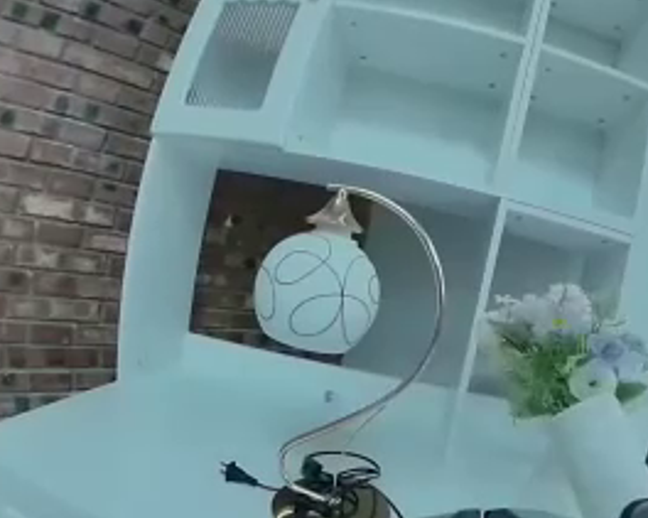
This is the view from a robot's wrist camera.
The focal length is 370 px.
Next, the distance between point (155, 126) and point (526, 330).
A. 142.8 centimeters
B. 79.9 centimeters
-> B. 79.9 centimeters
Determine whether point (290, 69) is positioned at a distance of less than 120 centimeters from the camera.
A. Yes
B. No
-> A. Yes
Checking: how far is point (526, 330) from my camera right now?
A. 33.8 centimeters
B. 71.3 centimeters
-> A. 33.8 centimeters
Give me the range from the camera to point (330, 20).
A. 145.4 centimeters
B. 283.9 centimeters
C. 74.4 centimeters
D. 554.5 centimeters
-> C. 74.4 centimeters
